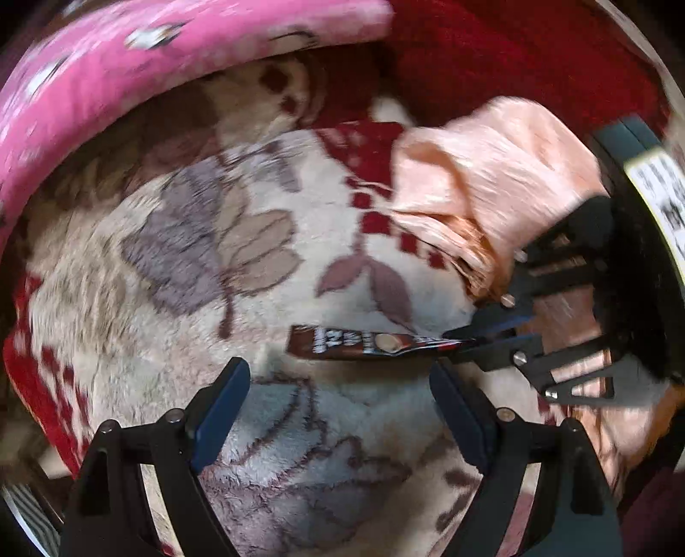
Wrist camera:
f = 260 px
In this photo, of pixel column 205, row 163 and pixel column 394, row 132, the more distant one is pixel column 394, row 132.
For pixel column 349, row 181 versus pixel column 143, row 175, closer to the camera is pixel column 143, row 175.
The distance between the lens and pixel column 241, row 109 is 186 mm.
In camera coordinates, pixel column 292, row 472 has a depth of 115 mm.
